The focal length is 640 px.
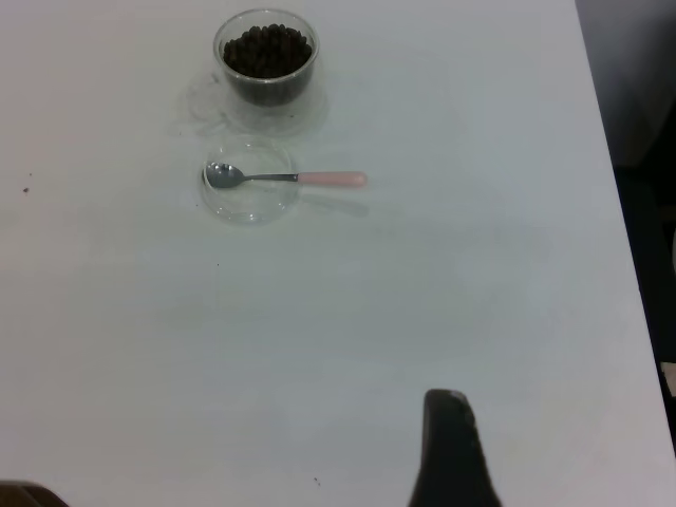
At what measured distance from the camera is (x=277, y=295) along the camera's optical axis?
1.666 ft

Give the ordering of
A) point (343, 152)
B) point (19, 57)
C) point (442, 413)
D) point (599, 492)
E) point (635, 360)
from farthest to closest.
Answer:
point (19, 57), point (343, 152), point (635, 360), point (599, 492), point (442, 413)

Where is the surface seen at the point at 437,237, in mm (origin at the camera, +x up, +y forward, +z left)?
(19, 536, -88)

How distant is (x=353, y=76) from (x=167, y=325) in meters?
0.300

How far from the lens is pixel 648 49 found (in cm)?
100.2

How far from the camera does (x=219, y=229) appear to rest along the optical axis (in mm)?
536

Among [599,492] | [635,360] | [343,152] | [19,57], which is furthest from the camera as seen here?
[19,57]

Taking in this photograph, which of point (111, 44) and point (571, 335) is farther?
point (111, 44)

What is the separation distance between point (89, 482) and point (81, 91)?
35.9cm

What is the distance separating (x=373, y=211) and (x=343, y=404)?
0.553 feet

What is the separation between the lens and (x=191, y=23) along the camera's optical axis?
65.5 cm

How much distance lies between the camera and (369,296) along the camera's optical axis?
508 mm

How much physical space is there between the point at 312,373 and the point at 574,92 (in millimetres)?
372

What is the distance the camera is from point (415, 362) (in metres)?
0.483

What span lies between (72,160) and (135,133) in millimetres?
59

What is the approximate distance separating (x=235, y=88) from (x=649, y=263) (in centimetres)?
57.7

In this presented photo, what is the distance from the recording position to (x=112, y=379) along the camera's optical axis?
1.552ft

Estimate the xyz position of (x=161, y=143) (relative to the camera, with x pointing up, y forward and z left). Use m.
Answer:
(0.105, 0.579, 0.154)

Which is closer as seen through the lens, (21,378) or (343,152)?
(21,378)

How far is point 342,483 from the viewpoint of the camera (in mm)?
440

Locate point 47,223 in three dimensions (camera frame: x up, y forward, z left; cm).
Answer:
(3.0, 53.7, 23.7)

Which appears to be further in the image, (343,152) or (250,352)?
(343,152)

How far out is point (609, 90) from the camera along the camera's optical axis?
108.3 centimetres
